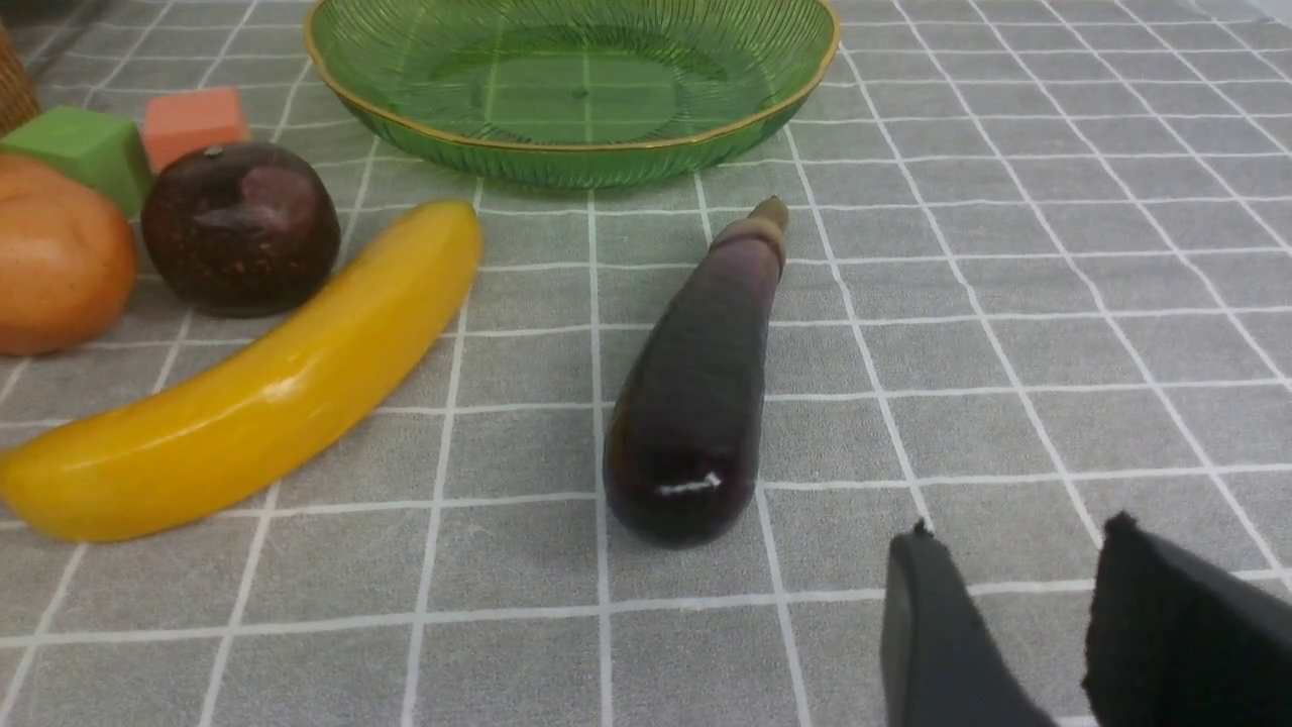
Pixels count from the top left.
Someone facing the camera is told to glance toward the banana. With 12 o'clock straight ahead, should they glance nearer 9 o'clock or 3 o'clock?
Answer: 3 o'clock
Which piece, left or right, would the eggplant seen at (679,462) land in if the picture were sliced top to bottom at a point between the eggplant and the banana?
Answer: right
